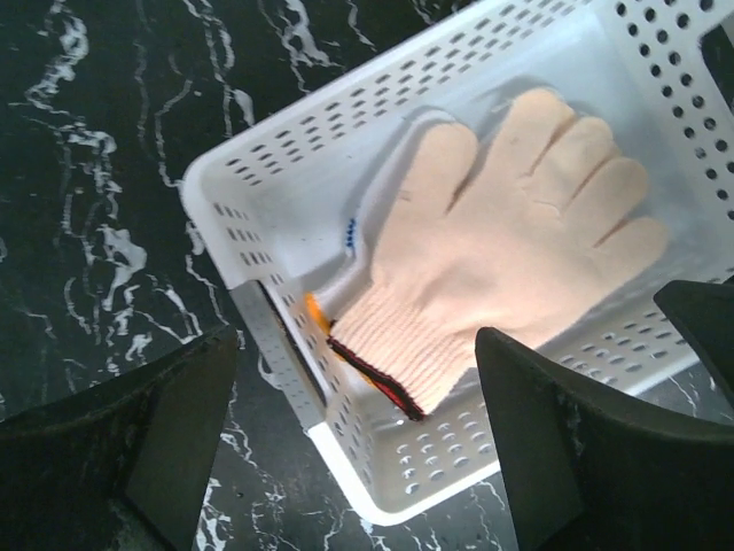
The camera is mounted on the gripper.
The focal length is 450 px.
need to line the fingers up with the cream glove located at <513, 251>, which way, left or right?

Looks like right.

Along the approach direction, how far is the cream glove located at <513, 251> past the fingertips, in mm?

102 mm from the fingertips.

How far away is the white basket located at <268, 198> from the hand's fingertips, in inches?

About 7.0 in from the white basket located at <268, 198>.

